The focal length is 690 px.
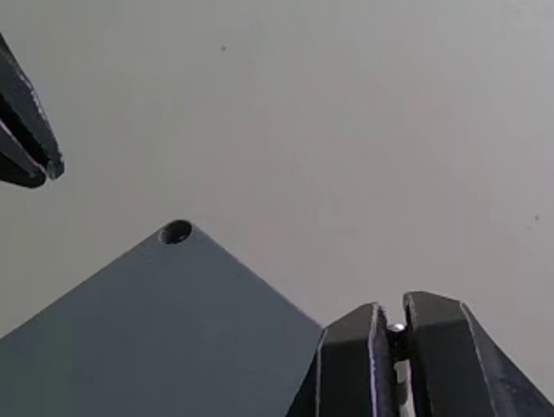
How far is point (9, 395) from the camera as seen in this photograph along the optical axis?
0.130 meters

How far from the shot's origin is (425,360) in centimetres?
8.1

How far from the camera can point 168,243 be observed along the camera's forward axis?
0.152 metres

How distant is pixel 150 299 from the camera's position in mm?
139

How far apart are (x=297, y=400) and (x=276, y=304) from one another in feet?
0.134

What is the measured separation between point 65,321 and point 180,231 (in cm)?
2.9

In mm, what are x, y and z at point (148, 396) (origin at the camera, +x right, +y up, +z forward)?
(-23, -35, 124)

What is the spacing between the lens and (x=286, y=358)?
12.5cm

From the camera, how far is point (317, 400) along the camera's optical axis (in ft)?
0.292

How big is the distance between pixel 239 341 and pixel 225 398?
0.040 ft

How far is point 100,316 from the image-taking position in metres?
0.137

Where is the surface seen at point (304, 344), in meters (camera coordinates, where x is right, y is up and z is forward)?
(0.005, -0.026, 0.127)

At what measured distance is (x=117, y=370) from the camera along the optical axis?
12.9 cm

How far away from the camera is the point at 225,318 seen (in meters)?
0.133

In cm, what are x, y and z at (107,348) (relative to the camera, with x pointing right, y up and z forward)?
(-3.2, -2.7, 13.3)
